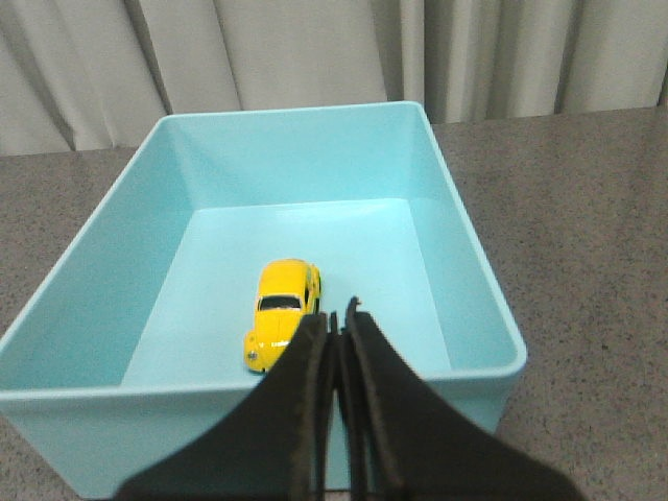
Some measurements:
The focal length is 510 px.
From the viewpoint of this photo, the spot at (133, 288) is 36.7 centimetres away.
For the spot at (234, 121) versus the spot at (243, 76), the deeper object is the spot at (243, 76).
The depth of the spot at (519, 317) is 37.0 centimetres.
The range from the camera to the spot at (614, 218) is 46.2 centimetres.
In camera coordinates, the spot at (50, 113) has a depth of 65.4 centimetres.
